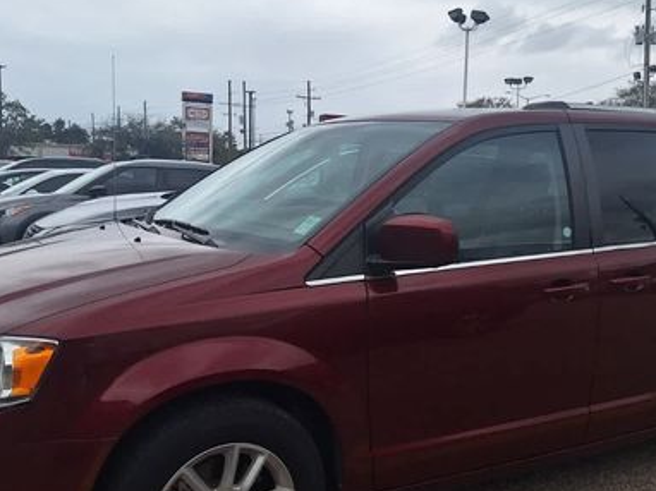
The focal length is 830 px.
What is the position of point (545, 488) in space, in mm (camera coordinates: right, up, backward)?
(986, -1102, -3748)

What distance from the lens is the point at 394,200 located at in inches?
117

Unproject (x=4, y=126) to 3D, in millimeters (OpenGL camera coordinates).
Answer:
(-26943, 9963, -70893)

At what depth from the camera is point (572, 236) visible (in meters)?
3.35

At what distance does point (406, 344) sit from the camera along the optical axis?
2.91m

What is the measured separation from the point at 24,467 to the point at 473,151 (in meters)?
1.91

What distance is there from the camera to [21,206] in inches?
385

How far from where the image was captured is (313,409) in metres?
2.83

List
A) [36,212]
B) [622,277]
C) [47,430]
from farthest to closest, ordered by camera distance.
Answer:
[36,212] > [622,277] > [47,430]

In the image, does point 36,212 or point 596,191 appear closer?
point 596,191

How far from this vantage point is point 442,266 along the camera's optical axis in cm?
300

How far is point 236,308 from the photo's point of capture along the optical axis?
2.63 metres

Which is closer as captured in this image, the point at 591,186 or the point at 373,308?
the point at 373,308

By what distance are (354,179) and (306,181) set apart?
1.05ft

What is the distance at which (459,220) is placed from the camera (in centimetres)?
312

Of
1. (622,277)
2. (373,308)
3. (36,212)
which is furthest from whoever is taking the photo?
(36,212)

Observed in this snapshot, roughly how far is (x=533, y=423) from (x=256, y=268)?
132cm

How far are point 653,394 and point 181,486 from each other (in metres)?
2.13

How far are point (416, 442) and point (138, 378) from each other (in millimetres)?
1066

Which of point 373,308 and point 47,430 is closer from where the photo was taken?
point 47,430

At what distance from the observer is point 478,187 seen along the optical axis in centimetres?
321

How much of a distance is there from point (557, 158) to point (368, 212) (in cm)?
98

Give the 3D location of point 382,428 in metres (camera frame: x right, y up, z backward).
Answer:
(0.19, -0.64, -2.91)
